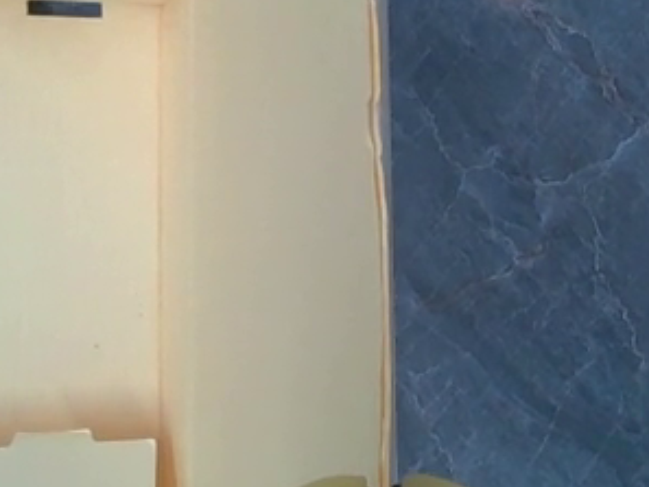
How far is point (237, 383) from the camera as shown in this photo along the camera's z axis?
0.174 meters

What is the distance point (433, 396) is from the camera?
0.256 m

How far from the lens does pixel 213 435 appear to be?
18.8 cm

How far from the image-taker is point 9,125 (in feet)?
0.753

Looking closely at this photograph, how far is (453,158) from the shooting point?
0.260m

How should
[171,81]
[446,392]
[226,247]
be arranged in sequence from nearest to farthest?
[226,247], [171,81], [446,392]

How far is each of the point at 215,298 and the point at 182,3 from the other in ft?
0.265

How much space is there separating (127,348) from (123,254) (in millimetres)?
25

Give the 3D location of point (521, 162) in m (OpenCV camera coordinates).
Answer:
(0.061, -0.025, 0.262)

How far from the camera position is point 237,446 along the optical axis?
6.79 inches

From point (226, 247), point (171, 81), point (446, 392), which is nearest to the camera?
point (226, 247)

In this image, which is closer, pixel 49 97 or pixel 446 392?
pixel 49 97

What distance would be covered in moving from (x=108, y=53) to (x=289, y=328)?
0.120 m

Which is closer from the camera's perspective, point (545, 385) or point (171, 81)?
point (171, 81)

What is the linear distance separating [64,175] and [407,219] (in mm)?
98

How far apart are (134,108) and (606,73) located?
14.6 cm

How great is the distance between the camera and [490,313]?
25.8 centimetres

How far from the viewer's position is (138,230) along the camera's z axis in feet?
0.768

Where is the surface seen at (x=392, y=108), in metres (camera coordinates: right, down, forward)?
(0.021, -0.042, 0.259)

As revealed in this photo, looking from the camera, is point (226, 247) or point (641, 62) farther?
point (641, 62)

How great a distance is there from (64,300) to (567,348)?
14.7 centimetres

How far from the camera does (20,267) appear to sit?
229 millimetres

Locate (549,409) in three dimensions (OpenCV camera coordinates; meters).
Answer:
(0.069, 0.051, 0.259)
